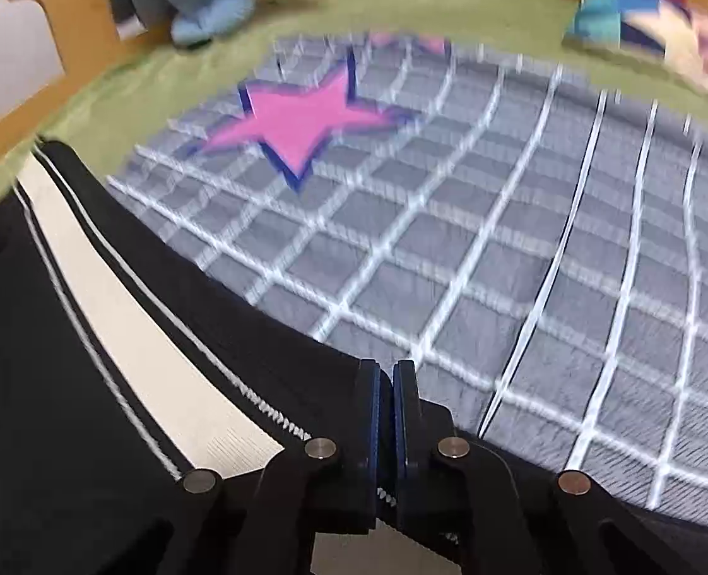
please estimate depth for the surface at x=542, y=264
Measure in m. About 0.182 m
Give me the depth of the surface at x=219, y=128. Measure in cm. About 29.9 cm
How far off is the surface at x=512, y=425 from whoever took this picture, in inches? About 5.4 in
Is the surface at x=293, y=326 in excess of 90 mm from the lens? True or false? True
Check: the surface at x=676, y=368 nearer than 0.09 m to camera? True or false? False
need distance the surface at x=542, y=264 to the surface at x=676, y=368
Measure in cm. About 9.0 cm
